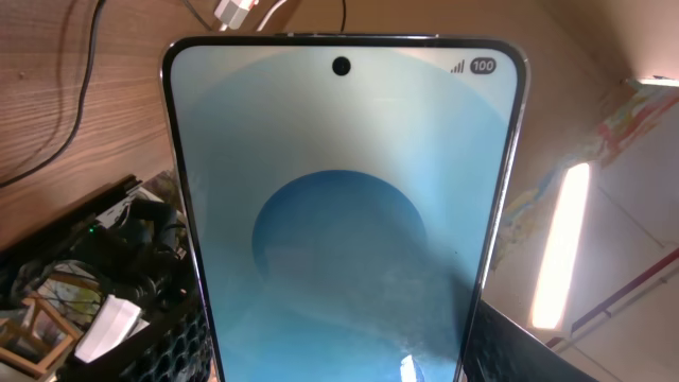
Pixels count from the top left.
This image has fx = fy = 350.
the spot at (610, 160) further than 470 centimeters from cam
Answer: no
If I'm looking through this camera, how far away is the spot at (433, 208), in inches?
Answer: about 3.0 inches
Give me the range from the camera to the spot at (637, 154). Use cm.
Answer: about 279.6 centimeters
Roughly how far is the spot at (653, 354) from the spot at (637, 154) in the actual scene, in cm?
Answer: about 157.2 centimeters
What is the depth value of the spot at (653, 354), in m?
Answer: about 2.622 meters
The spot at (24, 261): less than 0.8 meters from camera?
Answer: yes
